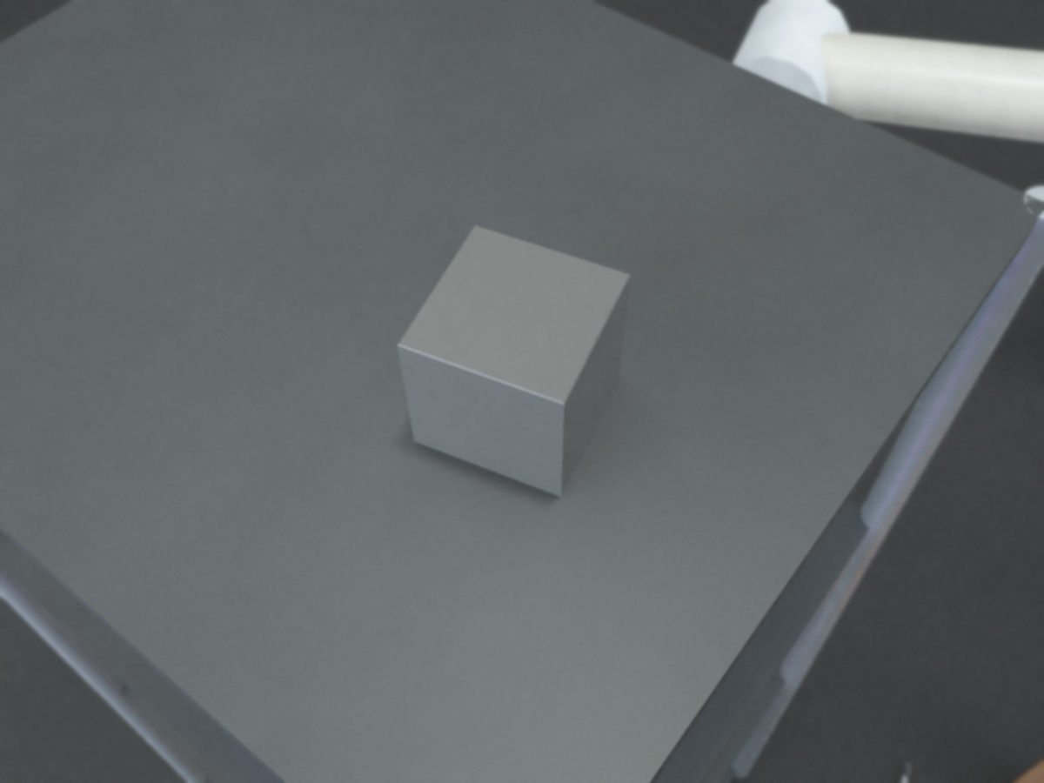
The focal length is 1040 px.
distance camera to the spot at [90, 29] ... 13.3 inches.
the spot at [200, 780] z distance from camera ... 28.2 inches.
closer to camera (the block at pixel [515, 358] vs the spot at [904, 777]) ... The block at pixel [515, 358].
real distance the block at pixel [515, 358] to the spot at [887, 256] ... 4.8 inches.
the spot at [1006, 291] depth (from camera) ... 12.1 inches.
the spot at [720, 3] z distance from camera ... 49.0 inches.
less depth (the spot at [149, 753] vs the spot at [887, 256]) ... The spot at [887, 256].
